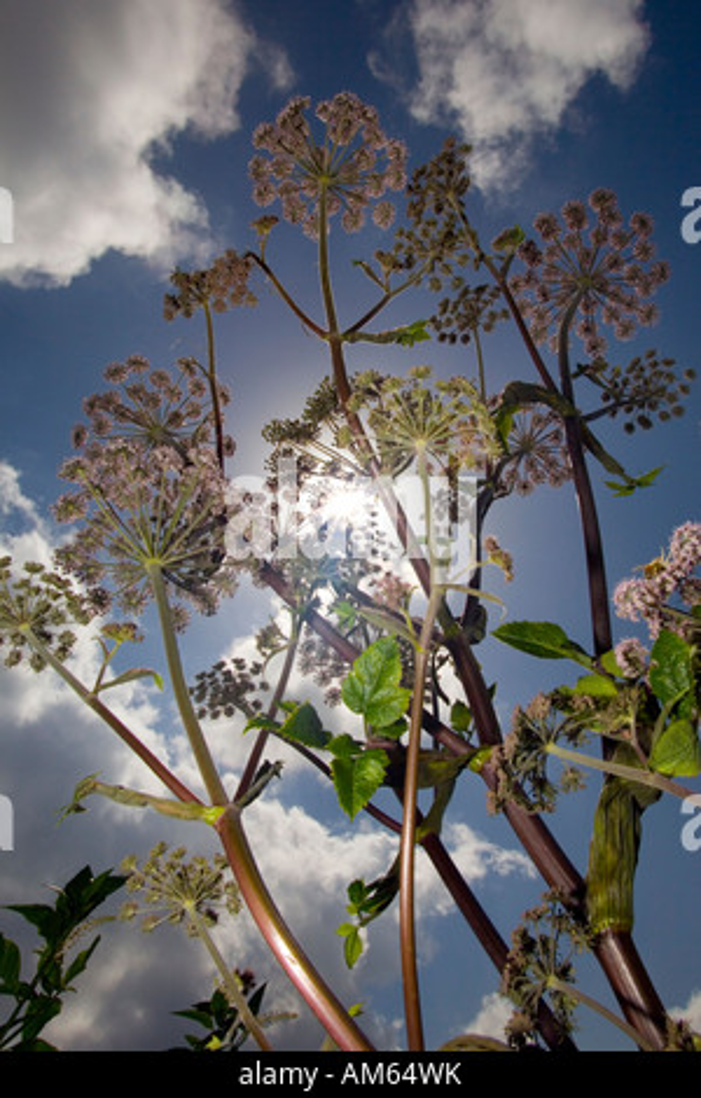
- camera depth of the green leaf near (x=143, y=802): 0.65 m
